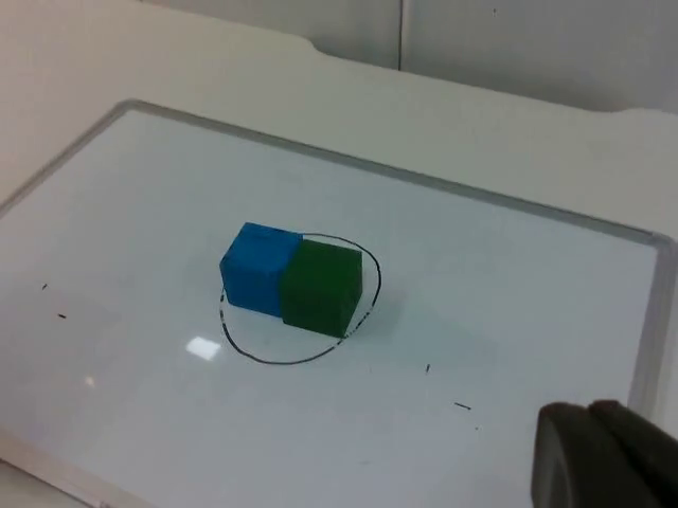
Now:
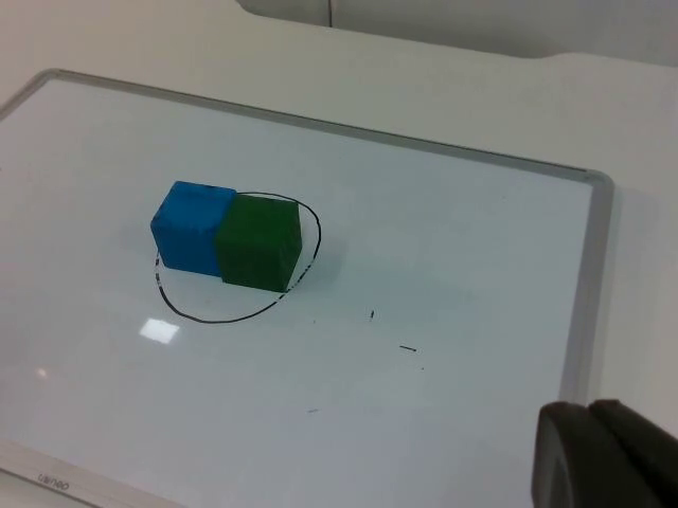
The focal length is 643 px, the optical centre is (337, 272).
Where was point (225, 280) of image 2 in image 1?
[285, 322]
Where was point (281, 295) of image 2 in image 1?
[339, 341]
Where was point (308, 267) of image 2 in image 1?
[367, 314]
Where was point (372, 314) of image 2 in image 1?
[427, 368]
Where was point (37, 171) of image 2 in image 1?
[114, 201]
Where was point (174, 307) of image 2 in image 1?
[235, 345]
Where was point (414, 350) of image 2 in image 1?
[469, 409]
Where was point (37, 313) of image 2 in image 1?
[107, 341]
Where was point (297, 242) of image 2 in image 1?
[357, 290]
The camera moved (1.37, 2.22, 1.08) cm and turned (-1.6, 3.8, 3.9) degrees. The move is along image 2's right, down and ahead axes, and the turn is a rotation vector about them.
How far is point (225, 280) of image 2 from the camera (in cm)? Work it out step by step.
Same point in image 1: (285, 322)
Lens distortion: small
Corrected for the turn = (285, 322) rotated by (1.6, -3.8, -3.9) degrees = (245, 309)
Disparity in y = 309 - 280 = 29 px
Pixels from centre = 309 - 272 = 37 px
Depth = (focal length * move down - pixels from centre * move ahead) / disparity = (643 * 2.22 - 37 * 1.08) / 29 = (1427.46 - 39.96) / 29 = 1387.5 / 29 = 47.8 cm
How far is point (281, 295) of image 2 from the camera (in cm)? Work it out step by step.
Same point in image 1: (339, 341)
Lens distortion: small
Corrected for the turn = (339, 341) rotated by (1.6, -3.8, -3.9) degrees = (300, 324)
Disparity in y = 324 - 295 = 29 px
Pixels from centre = 324 - 272 = 52 px
Depth = (focal length * move down - pixels from centre * move ahead) / disparity = (643 * 2.22 - 52 * 1.08) / 29 = (1427.46 - 56.16) / 29 = 1371.3 / 29 = 47.3 cm
